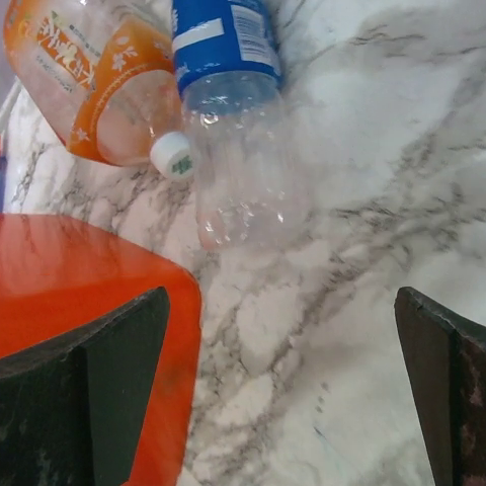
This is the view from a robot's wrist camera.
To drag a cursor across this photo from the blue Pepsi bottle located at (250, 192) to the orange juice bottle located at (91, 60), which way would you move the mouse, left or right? left
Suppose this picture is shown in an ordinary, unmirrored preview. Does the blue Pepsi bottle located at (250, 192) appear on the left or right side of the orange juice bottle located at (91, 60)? right
